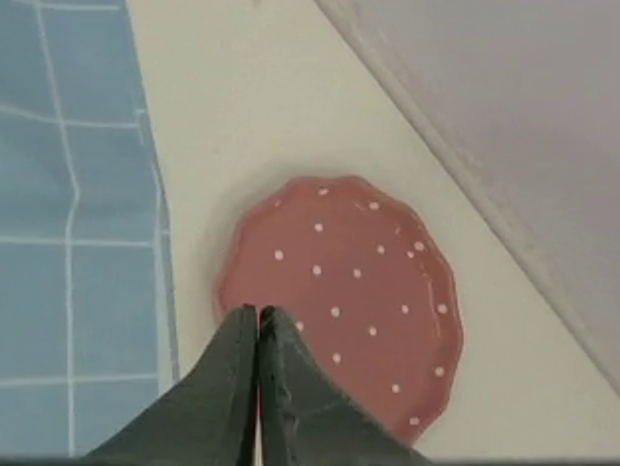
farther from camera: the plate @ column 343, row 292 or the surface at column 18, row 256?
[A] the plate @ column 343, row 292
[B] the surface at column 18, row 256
A
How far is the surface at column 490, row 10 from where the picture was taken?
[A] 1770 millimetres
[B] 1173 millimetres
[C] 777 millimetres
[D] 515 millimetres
D
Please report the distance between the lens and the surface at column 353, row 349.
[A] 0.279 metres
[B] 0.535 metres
B
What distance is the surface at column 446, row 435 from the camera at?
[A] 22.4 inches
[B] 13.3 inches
A
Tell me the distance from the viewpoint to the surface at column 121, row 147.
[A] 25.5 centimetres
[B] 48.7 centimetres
B
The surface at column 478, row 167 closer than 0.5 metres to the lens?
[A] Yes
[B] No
B
